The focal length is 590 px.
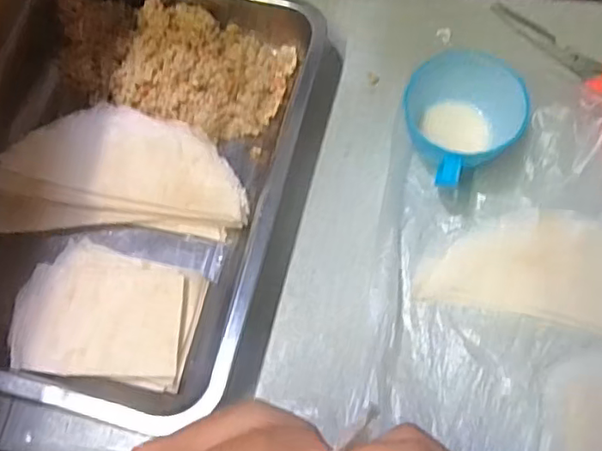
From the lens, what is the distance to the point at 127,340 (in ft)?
1.305

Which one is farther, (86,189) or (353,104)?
(353,104)

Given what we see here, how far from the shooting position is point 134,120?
18.21 inches

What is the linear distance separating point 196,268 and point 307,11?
22.1 centimetres

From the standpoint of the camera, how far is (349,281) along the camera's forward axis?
444mm

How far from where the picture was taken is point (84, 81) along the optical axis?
49.0 cm

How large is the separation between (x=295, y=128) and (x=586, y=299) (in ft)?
0.804

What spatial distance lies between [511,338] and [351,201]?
0.154 meters

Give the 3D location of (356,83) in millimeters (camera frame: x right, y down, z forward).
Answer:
(47, -121, 500)

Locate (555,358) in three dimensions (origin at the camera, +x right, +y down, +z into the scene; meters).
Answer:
(0.177, 0.093, 0.416)

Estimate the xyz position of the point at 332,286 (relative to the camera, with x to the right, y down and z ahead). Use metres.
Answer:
(0.024, 0.046, 0.444)

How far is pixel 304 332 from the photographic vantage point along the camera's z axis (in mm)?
432

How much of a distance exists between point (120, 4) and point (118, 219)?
194 mm

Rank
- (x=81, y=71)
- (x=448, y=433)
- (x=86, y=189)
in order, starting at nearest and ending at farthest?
(x=448, y=433) → (x=86, y=189) → (x=81, y=71)

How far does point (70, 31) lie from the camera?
19.77 inches

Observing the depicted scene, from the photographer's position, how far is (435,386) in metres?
0.413

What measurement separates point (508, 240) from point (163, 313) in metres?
0.257

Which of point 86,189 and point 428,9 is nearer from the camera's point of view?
point 86,189

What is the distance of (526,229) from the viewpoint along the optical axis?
1.455 feet

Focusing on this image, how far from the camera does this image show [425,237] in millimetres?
450

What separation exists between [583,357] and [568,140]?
0.155 meters

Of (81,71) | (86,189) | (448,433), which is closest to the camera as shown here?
(448,433)

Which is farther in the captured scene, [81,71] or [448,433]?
[81,71]
